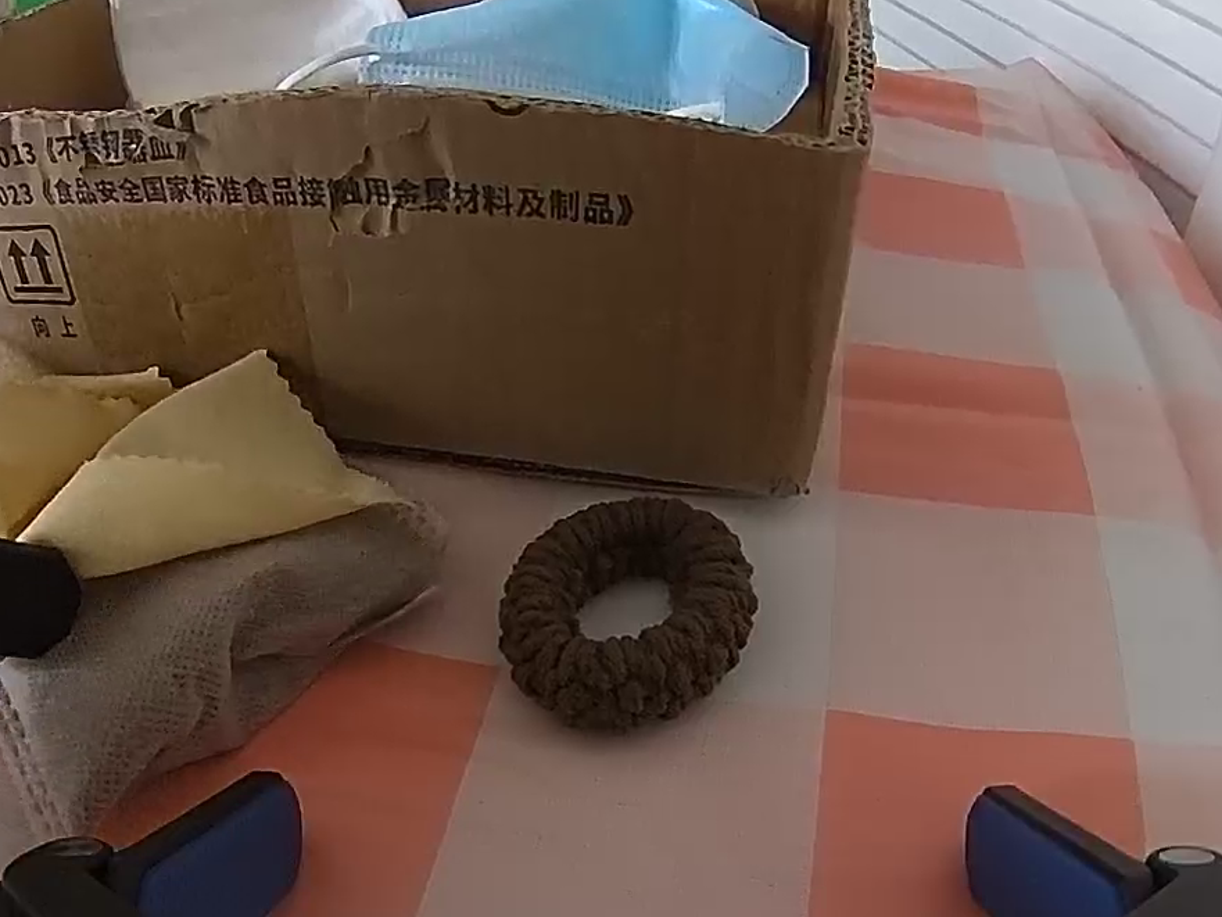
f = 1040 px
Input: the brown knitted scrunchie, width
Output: My estimate is 0.045 meters.
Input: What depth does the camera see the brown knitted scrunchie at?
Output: Estimated at 0.161 meters.
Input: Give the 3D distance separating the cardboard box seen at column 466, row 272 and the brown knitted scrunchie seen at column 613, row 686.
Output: 0.076 meters or so.
